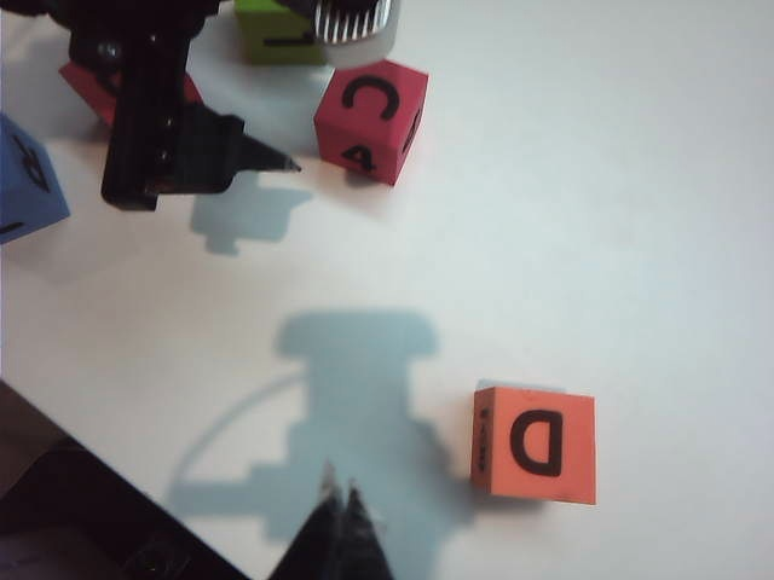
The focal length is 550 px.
**From the camera's view, does putting your hand on the right side of the blue cube located at <33, 204> and pushing move the blue cube located at <33, 204> toward the orange block located at <533, 435>?**
No

**Printing this photo line by line beginning at the top, would the orange block located at <533, 435> start printing later than the lime-green block located at <278, 35>?**
Yes

**In photo terms, if a rope tied to the blue cube located at <33, 204> is pulled leftwards, does the blue cube located at <33, 204> move toward the centre or away from the centre?**
Away from the centre

**Turn this picture upside down. Is the lime-green block located at <278, 35> then on the left or right of the orange block located at <533, 435>?**
Right

